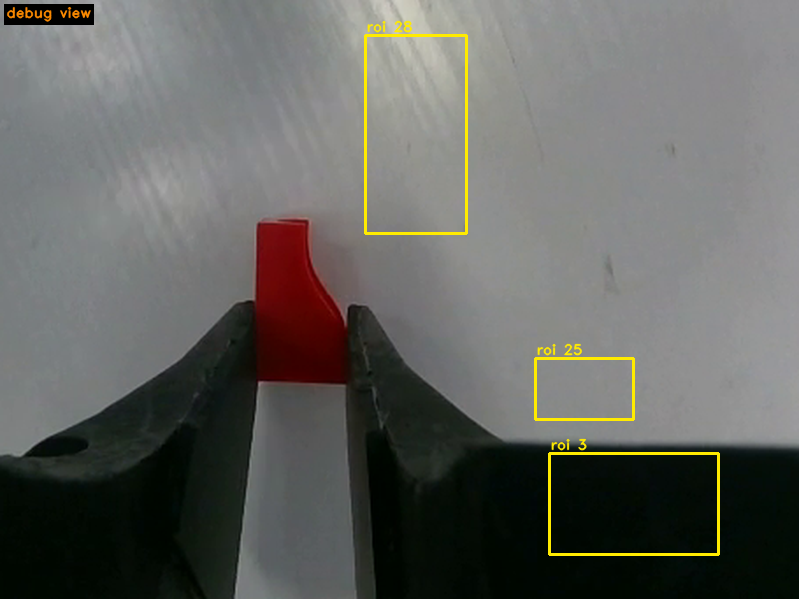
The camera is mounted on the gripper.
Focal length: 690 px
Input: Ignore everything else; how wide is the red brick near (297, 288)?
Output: ~1.7 cm
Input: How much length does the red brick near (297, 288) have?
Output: ~3.4 cm
